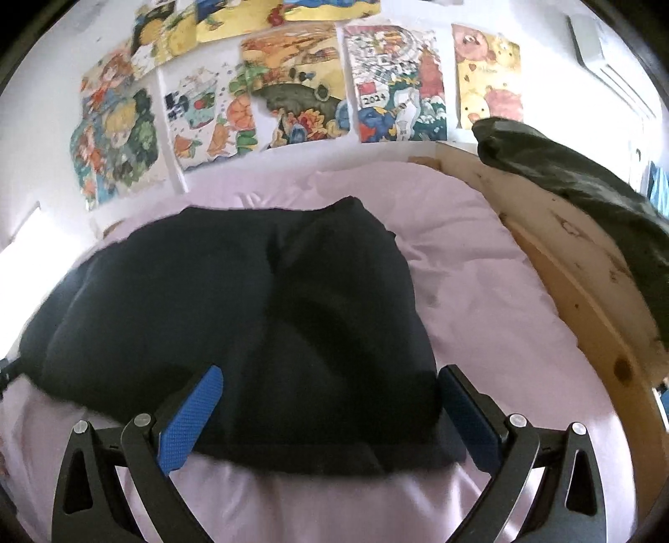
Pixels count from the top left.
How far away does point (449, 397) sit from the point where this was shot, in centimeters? 9.7 centimeters
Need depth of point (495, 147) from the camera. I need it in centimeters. 33.5 centimeters
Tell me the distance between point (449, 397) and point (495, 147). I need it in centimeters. 44.4 centimeters
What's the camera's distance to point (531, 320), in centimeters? 18.7 centimeters
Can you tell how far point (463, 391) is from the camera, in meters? 0.086 meters
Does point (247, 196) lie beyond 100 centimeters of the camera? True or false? false
